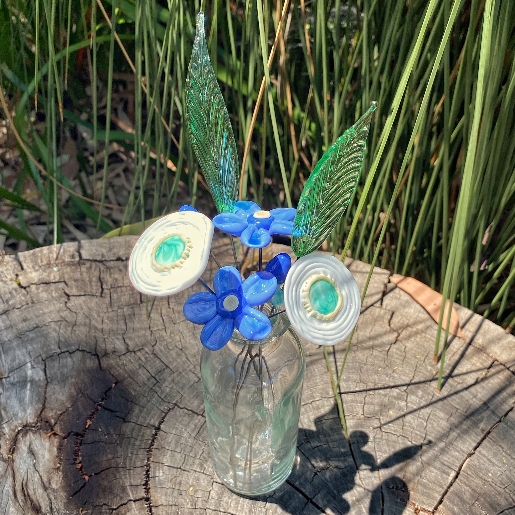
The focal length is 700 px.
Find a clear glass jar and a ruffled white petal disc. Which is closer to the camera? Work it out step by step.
Clear glass jar: at (254, 408), depth ~ 37.4 cm
Ruffled white petal disc: at (303, 304), depth ~ 29.2 cm
Depths: 29.2 < 37.4
Answer: ruffled white petal disc
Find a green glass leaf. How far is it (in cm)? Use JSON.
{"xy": [210, 126], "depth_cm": 33.4}
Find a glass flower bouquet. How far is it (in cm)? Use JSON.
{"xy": [262, 297], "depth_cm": 29.8}
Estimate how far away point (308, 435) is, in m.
0.41
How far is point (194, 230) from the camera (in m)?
0.30
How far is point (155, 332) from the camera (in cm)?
44.9
